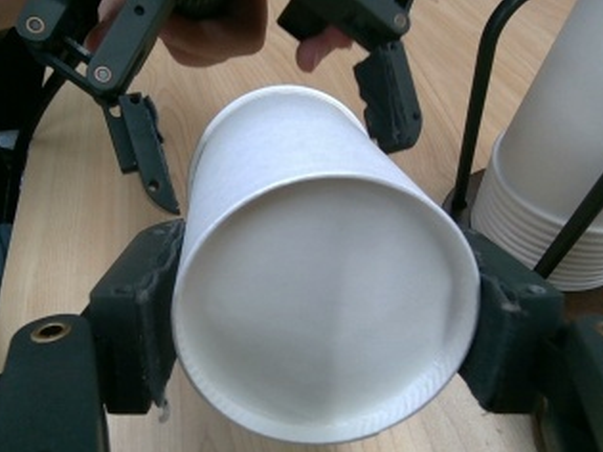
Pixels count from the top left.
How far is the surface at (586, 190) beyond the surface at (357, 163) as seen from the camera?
My estimate is 0.096 meters.

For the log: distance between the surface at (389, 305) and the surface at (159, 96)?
About 0.353 meters, straight-line.

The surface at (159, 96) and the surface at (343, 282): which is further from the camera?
The surface at (159, 96) sits farther back.

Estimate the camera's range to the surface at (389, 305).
Maybe 0.076 meters.

